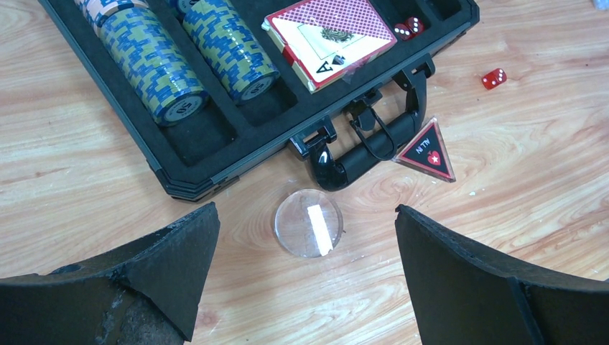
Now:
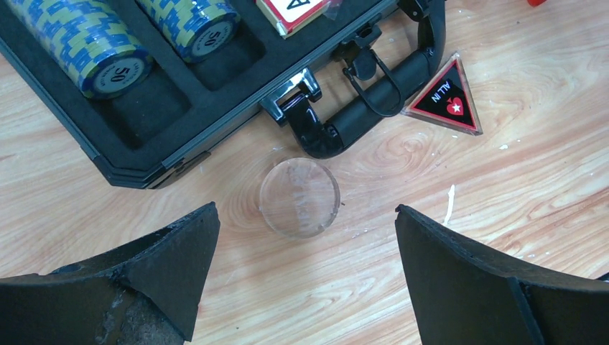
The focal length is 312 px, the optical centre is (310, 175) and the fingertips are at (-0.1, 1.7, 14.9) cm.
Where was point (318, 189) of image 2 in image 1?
[324, 217]
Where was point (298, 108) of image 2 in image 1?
[317, 147]
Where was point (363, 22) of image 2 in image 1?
[369, 87]
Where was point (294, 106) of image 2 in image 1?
[315, 144]
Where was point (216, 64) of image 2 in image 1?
[253, 108]
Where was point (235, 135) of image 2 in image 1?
[258, 167]
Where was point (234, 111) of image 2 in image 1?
[271, 143]
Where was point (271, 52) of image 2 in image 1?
[302, 102]
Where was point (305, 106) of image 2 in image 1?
[323, 145]
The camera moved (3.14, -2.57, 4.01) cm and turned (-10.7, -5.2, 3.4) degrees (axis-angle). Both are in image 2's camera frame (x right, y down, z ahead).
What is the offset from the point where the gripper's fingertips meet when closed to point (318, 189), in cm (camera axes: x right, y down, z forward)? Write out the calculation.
Match in image 1: (324, 217)
Lens distortion: small
Without the rotation = (324, 217) rotated by (10.7, 5.2, -3.4) degrees = (353, 157)
Shift in x = 353 − 318 = 35 px
Pixels from centre = 353 − 310 = 43 px
Depth = (focal length × move right − pixels from centre × move ahead) ÷ shift = (312 × 3.14 − 43 × 4.01) ÷ 35 = (979.68 − 172.43) ÷ 35 = 807.25 ÷ 35 = 23.1 cm
Right of the camera = (x − centre x) × depth ÷ focal length = (318 − 310) × 23.1 ÷ 312 = 0.6 cm
Down from the camera = (y − centre y) × depth ÷ focal length = (189 − 175) × 23.1 ÷ 312 = 1.0 cm
From the fingertips = (right, down, depth) − fingertips = (0.6, 1.0, 23.1) − (-0.1, 1.7, 14.9) = (0.7, -0.7, 8.2) cm
Would closing now pinch that exact spot? no
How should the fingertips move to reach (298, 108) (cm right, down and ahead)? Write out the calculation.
Match in image 1: (317, 147)
Lens distortion: small
Without the rotation = (317, 147) rotated by (10.7, 5.2, -3.4) degrees = (343, 85)
Shift in x = 343 − 298 = 45 px
Pixels from centre = 343 − 310 = 33 px
Depth = (focal length × move right − pixels from centre × move ahead) ÷ shift = (312 × 3.14 − 33 × 4.01) ÷ 45 = (979.68 − 132.33) ÷ 45 = 847.35 ÷ 45 = 18.8 cm
Right of the camera = (x − centre x) × depth ÷ focal length = (298 − 310) × 18.8 ÷ 312 = -0.7 cm
Down from the camera = (y − centre y) × depth ÷ focal length = (108 − 175) × 18.8 ÷ 312 = -4.0 cm
From the fingertips = (right, down, depth) − fingertips = (-0.7, -4.0, 18.8) − (-0.1, 1.7, 14.9) = (-0.6, -5.7, 3.9) cm
Would closing now pinch that exact spot? no
